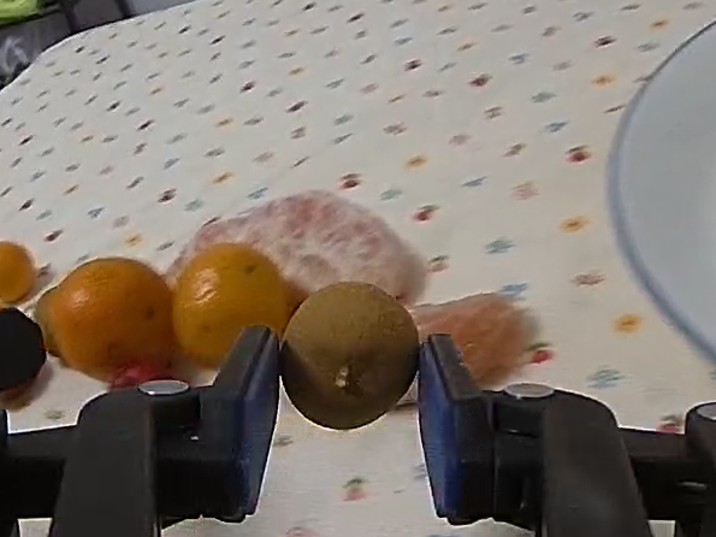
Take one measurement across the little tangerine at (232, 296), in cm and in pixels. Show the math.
Physical size ≈ 3.6 cm
Edges: (173, 326), (280, 273)
Size in the image = √((280 - 173)² + (326 - 273)²) = 119 px
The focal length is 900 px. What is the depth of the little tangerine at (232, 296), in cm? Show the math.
Depth = focal length · physical size / size in the image = 900 · 3.6 / 119 = 27.2 cm
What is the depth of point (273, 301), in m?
0.264
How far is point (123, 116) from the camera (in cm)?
47.7
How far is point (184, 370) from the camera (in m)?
0.276
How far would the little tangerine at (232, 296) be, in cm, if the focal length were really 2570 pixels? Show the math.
Depth = focal length · physical size / size in the image = 2570 · 3.6 / 119 = 77.7 cm
